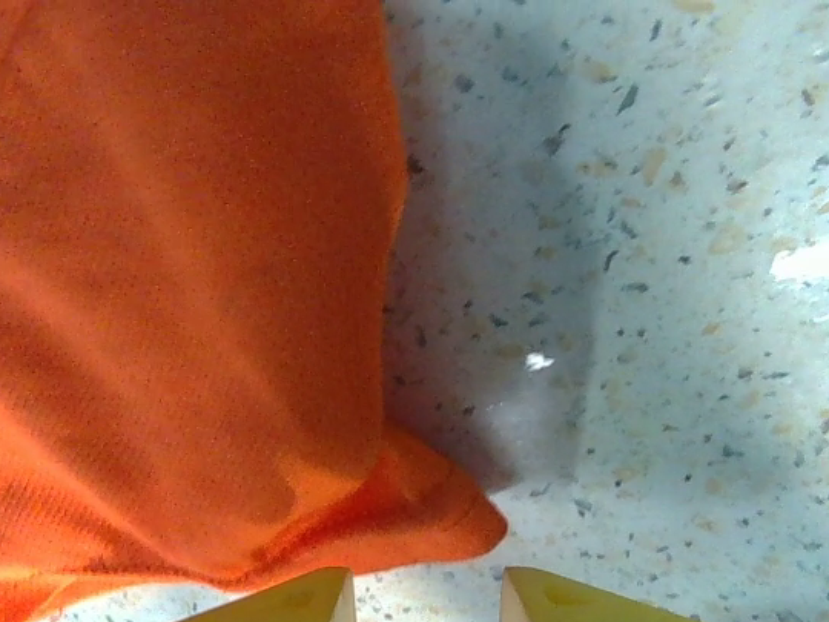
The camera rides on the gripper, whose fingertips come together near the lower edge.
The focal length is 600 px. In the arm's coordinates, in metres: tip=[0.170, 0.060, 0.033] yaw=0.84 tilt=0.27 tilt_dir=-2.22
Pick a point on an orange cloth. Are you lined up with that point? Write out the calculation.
Orange cloth: pixel (165, 183)
Spot straight below the gripper: (446, 541)
Gap right in the picture ≈ -0.043 m
Gap up in the picture ≈ 0.058 m
Picture right, in the arm's axes = (cos(yaw), sin(yaw)) = (cos(0.84), sin(0.84)) = (0.667, 0.745)
Picture up, in the arm's axes = (-sin(yaw), cos(yaw)) = (-0.745, 0.667)
Move = gap right × picture right + gap up × picture up = -0.043 × (0.667, 0.745) + 0.058 × (-0.745, 0.667) = (-0.072, 0.007) m
Goal = tip + move = (0.170, 0.060) + (-0.072, 0.007) = (0.098, 0.067) m
Length of the move = √((-0.072)² + 0.007²) = 0.072 m
Lined up (within 0.02 m)? 0.072 ≥ 0.02, so no
